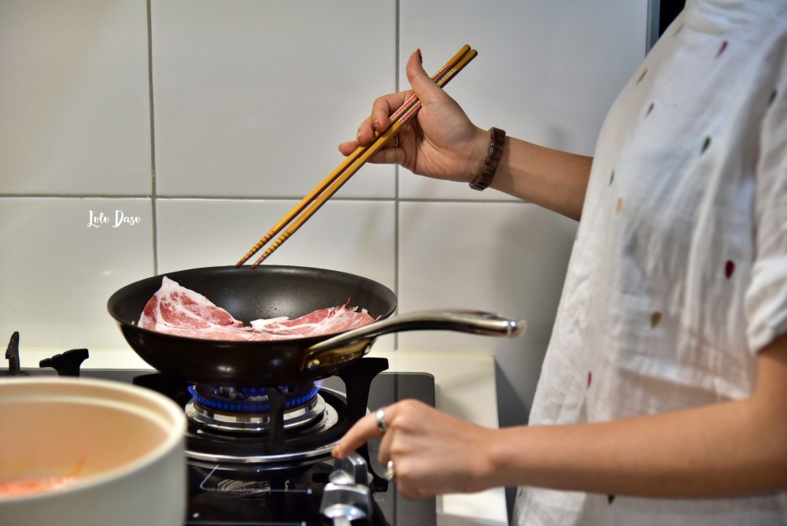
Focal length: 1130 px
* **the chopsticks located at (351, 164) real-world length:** 13in
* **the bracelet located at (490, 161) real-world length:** 3in
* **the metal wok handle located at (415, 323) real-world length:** 7in
